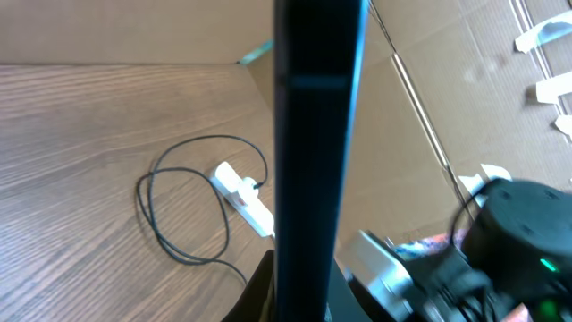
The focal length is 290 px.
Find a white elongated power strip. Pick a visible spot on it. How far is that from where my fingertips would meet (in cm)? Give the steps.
Where the fingertips would meet: at (283, 264), depth ≈ 9.5 cm
White elongated power strip: at (237, 189), depth ≈ 64.1 cm
Ahead = object depth − fingertip depth = 64.1 − 9.5 = 54.6 cm
Right of the fingertips ≈ -10.8 cm
Down from the fingertips ≈ 2.7 cm
Distance = √(ahead² + right² + down²) = √(54.6² + (-10.8)² + 2.7²) = 55.7 cm
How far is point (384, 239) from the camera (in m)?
1.043
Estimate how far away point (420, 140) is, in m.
0.911
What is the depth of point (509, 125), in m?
0.819
